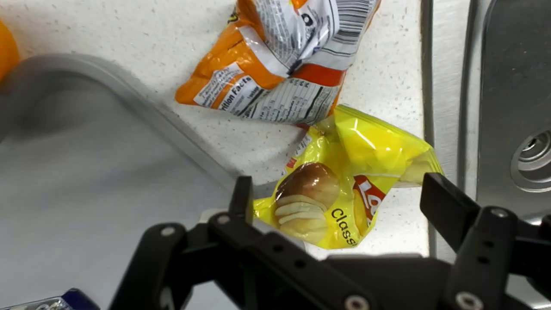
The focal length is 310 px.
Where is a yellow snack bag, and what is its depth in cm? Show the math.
Position in the image: (312, 198)
Opposite edges: (305, 135), (375, 218)
Apparent span = sqrt((375 - 305)^2 + (218 - 135)^2) = 109 px
Actual span: about 8.1 cm
Distance = focal length * actual span / apparent span = 310 * 8.1 / 109 = 23.0 cm
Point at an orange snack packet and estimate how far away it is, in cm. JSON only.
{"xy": [268, 74], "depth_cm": 19.1}
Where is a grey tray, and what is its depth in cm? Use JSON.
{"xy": [108, 173], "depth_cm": 28.0}
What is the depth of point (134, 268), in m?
0.089
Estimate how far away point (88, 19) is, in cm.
22.2
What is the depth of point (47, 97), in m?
0.245
